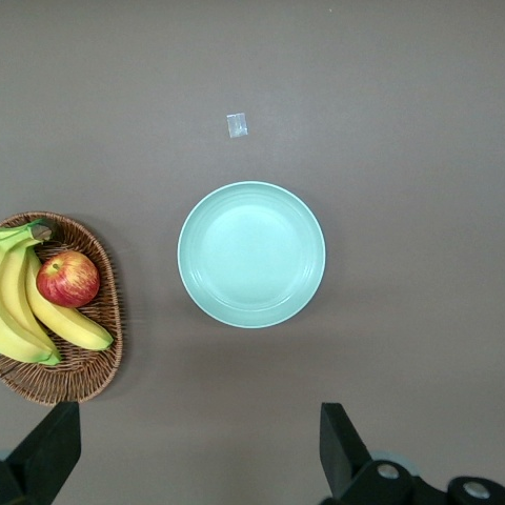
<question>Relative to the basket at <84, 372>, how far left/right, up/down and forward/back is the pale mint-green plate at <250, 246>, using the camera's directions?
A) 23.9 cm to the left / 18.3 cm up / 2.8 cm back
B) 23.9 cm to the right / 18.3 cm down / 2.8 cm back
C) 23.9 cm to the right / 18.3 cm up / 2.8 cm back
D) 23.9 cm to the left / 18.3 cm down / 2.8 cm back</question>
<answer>C</answer>
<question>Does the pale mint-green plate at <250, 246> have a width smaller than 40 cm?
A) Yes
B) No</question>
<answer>A</answer>
